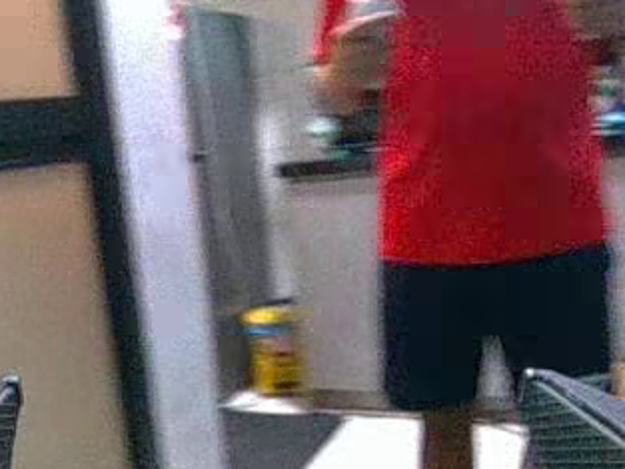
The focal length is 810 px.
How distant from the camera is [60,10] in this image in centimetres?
105.1

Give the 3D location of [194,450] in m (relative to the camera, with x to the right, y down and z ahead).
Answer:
(-0.186, 0.342, 1.253)

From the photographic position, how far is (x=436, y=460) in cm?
128.0

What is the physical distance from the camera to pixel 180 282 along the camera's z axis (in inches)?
48.80

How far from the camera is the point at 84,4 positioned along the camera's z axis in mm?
1072

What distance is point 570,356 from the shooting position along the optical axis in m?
1.171

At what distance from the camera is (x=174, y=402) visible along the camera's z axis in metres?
1.206

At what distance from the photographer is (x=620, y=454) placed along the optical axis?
9.2 cm

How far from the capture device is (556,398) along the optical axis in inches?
4.28

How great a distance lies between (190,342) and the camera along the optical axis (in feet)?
4.120
